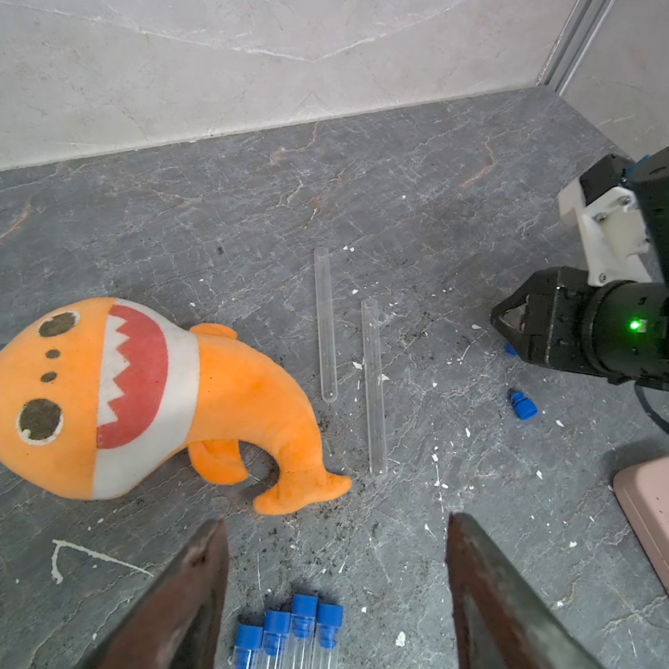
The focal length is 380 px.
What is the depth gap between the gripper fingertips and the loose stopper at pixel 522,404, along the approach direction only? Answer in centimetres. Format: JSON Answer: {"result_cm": 19.8}
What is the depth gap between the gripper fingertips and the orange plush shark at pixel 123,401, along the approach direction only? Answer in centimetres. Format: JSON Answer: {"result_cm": 11.6}
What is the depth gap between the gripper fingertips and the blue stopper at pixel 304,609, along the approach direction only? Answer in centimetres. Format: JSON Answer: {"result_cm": 7.5}
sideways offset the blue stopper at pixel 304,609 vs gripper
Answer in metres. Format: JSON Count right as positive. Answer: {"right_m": -0.020}
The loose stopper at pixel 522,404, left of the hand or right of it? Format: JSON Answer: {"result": "right"}
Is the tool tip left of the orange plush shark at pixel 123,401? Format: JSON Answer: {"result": false}
